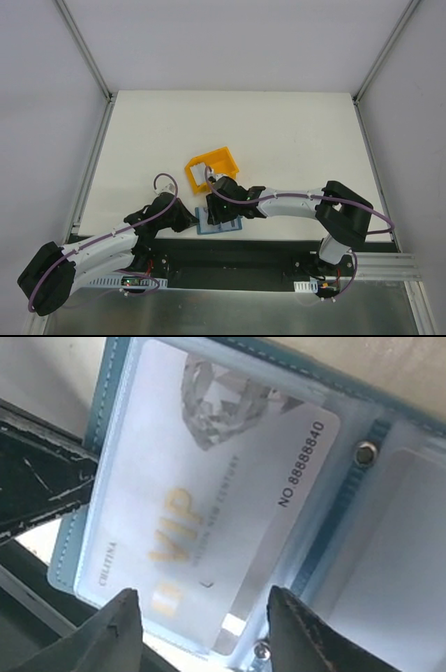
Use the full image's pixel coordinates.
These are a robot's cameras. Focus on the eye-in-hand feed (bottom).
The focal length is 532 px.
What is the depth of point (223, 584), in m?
0.163
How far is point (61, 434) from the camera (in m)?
0.163
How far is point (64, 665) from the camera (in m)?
0.090
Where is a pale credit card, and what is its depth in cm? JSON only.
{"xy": [208, 495], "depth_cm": 15.3}
